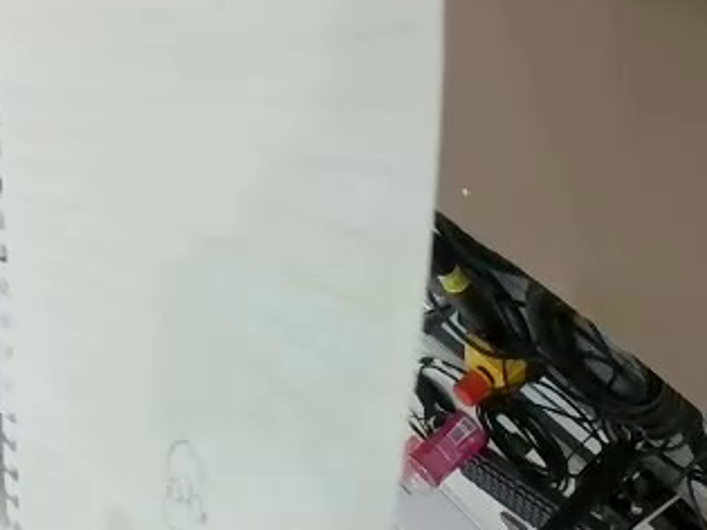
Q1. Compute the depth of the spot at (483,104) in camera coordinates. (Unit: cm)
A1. 42.2

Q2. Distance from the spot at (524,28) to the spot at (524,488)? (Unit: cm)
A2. 90.3

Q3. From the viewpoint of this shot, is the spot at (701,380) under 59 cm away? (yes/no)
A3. Yes

